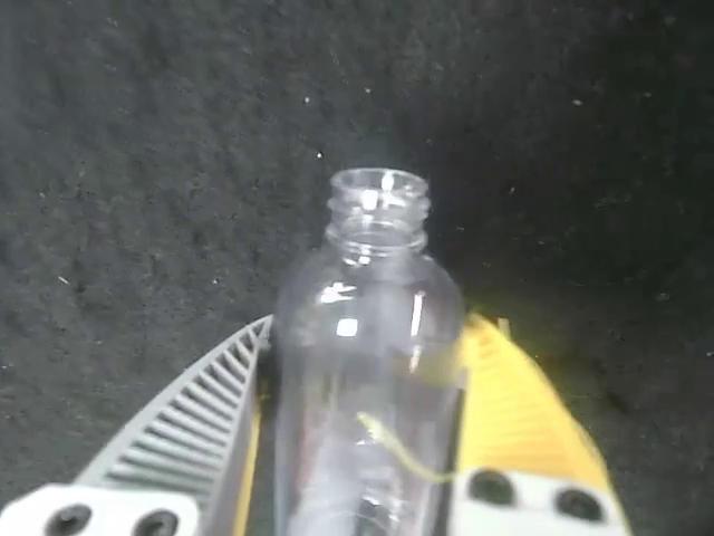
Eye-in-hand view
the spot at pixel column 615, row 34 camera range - 11.9 cm.
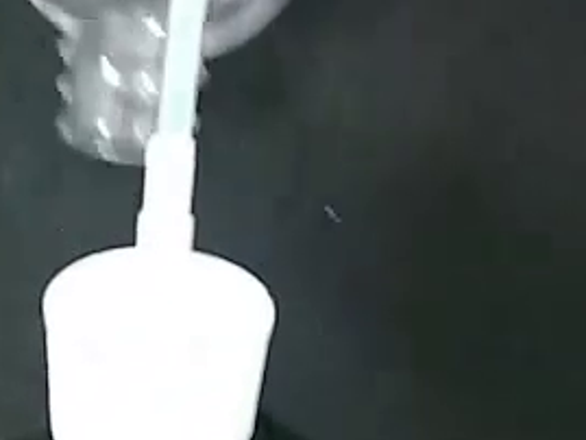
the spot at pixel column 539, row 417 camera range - 19.6 cm.
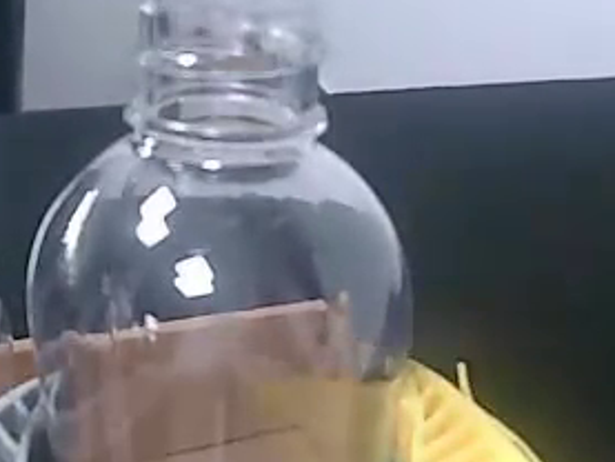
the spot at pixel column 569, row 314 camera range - 41.6 cm.
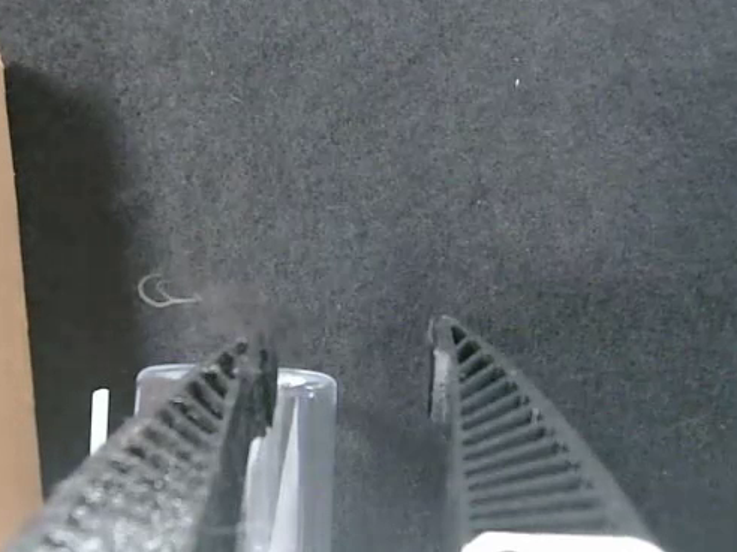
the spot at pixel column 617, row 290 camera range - 16.7 cm.
